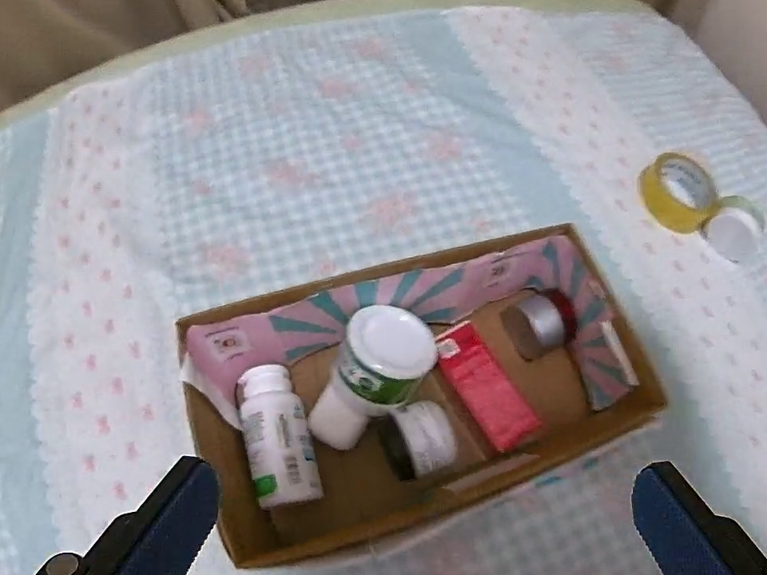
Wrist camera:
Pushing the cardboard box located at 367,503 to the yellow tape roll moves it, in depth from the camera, farther
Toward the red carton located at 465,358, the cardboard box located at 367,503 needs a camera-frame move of 7.3 centimeters to the right, 10.8 centimeters up and 2.0 centimeters forward.
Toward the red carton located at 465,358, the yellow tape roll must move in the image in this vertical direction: down.
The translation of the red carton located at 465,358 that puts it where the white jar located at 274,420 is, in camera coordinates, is 13.5 centimeters to the left, 4.1 centimeters down and 4.3 centimeters back.
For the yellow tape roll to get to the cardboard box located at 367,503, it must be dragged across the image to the left.
